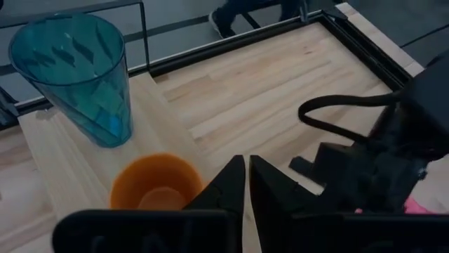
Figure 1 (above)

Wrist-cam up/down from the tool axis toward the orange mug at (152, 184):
Down
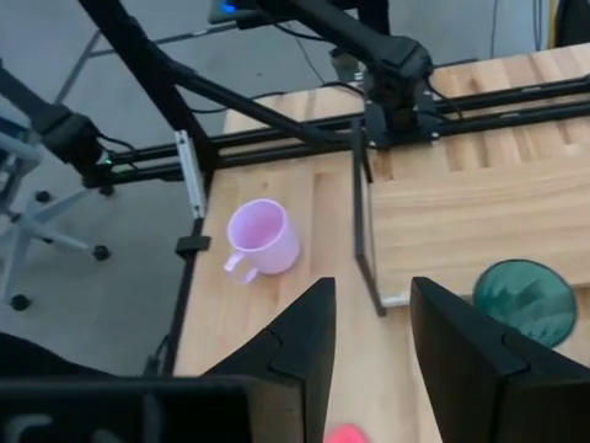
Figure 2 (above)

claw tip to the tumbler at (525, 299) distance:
377 mm
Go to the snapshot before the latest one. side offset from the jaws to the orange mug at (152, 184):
105 mm to the left
